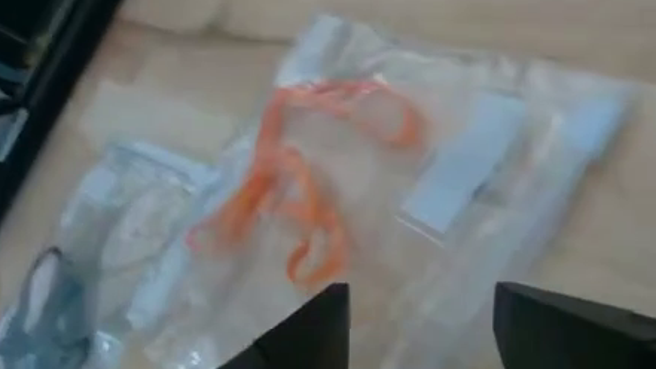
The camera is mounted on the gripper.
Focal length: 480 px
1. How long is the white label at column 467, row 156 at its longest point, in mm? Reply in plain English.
The longest measurement of the white label at column 467, row 156 is around 49 mm.
